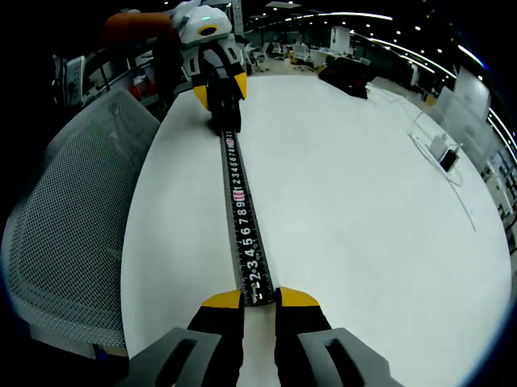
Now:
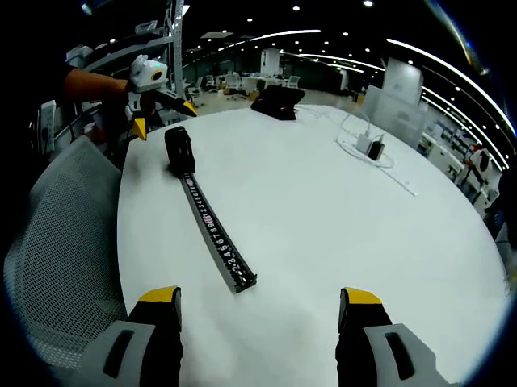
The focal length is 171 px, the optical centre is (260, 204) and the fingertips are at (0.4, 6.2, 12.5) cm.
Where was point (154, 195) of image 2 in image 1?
[189, 152]
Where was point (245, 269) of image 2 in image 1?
[267, 282]
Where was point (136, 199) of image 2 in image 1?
[166, 155]
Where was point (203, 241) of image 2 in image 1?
[225, 222]
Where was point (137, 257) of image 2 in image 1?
[147, 225]
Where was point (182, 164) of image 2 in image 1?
[225, 120]
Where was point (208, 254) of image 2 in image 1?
[226, 242]
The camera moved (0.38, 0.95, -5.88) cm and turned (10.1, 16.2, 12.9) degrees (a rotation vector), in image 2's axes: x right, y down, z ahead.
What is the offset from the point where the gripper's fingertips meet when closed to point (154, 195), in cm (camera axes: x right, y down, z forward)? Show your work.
Same point in image 1: (189, 152)
Lens distortion: too large to triangulate
Estimated depth: about 24.7 cm
Right of the camera: about -17.5 cm
Down from the camera: about -1.5 cm
From the fingertips = (right, down, depth) - fingertips = (-17.5, -1.5, 24.7) - (0.4, 6.2, 12.5) = (-17.9, -7.7, 12.2) cm
Between the fingers? no
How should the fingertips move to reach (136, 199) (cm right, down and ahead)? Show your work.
Same point in image 1: (166, 155)
Lens distortion: too large to triangulate
Estimated depth: about 23.9 cm
Right of the camera: about -21.1 cm
Down from the camera: about -0.8 cm
From the fingertips = (right, down, depth) - fingertips = (-21.1, -0.8, 23.9) - (0.4, 6.2, 12.5) = (-21.5, -7.0, 11.4) cm
Between the fingers? no
